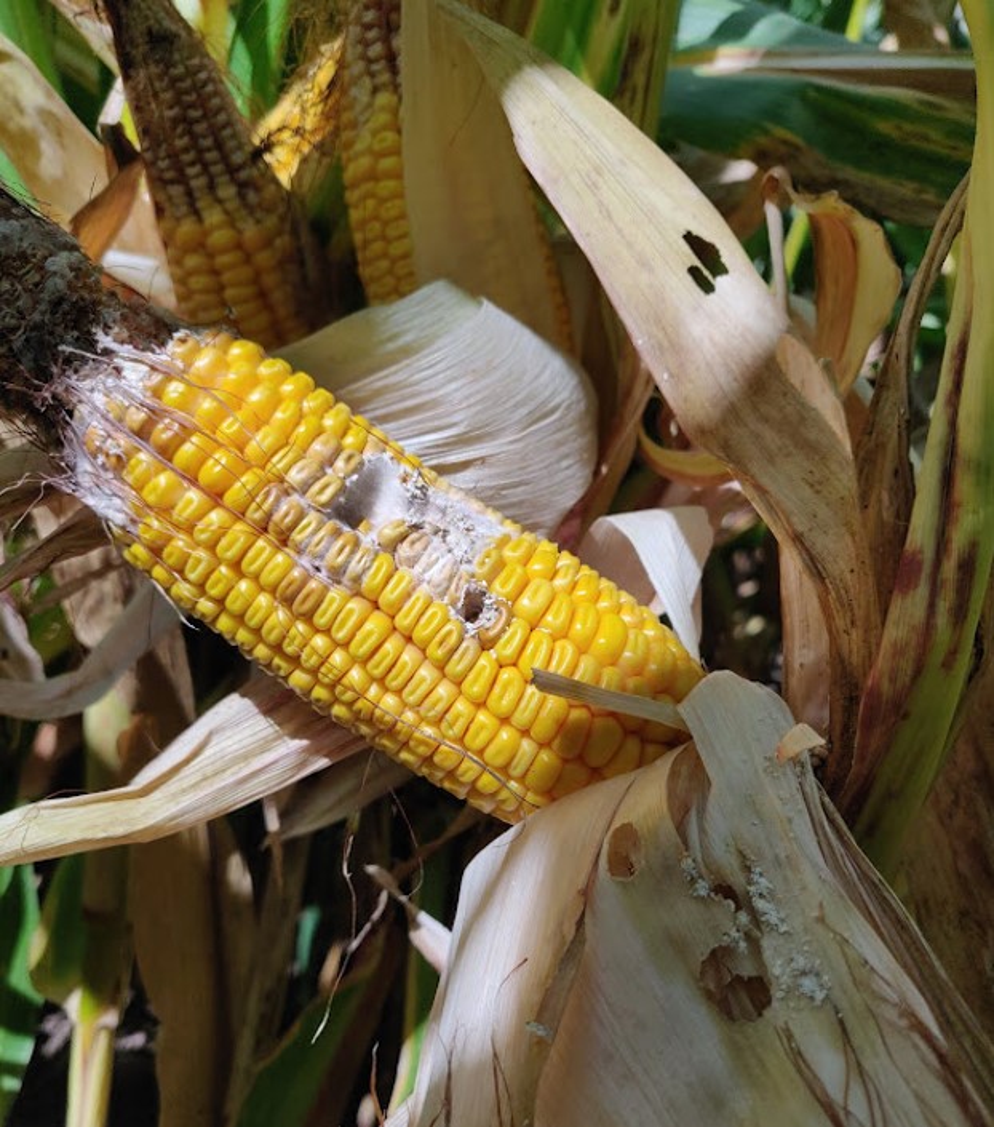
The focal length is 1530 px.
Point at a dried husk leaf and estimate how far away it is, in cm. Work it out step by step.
Location: (895, 411)
Edge pixels: (882, 603), (966, 178)
Size in the image = sqrt((966 - 882)^2 + (603 - 178)^2) = 433 px
Physical size ≈ 11.4 cm
Distance = focal length * physical size / size in the image = 1530 * 11.4 / 433 = 40.3 cm
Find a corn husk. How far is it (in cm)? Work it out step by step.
Location: (465, 397)
Edge pixels: (334, 323), (590, 470)
Size in the image = sqrt((590 - 334)^2 + (470 - 323)^2) = 295 px
Physical size ≈ 8.6 cm
Distance = focal length * physical size / size in the image = 1530 * 8.6 / 295 = 44.6 cm
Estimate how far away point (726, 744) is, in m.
0.359
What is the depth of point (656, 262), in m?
0.372
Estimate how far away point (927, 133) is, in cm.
53.0
